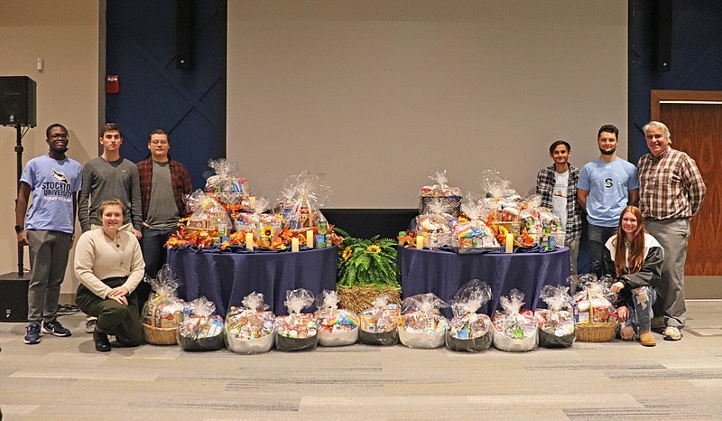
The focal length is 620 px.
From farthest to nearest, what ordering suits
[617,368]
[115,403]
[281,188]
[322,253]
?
[281,188] > [322,253] > [617,368] > [115,403]

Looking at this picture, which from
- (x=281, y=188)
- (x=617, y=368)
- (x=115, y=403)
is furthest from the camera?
(x=281, y=188)

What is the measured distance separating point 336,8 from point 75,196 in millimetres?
2722

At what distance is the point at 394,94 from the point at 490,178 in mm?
1166

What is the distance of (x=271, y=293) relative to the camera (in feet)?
13.7

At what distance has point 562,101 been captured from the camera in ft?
18.5

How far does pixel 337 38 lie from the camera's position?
219 inches

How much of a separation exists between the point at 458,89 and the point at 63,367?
3842mm

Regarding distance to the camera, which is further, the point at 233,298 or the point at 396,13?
the point at 396,13

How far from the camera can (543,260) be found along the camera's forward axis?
4.23 m

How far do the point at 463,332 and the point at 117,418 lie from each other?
209cm

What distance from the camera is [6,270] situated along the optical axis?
18.4 feet

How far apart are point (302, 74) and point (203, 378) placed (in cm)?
307

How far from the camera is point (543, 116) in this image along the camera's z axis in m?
5.62

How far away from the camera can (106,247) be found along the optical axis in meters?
4.03

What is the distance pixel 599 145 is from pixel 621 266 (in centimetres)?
110

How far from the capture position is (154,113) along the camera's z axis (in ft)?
18.5

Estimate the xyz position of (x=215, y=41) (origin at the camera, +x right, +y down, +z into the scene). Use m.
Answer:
(-1.32, -1.54, 5.62)

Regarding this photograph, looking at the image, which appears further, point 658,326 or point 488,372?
point 658,326

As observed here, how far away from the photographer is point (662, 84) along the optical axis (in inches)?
227

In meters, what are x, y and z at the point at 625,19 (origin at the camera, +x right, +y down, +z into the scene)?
(2.41, -1.74, 5.64)

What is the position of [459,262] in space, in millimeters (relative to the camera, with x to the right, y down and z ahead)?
(677, 356, 4250)

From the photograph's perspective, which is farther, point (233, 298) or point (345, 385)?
point (233, 298)
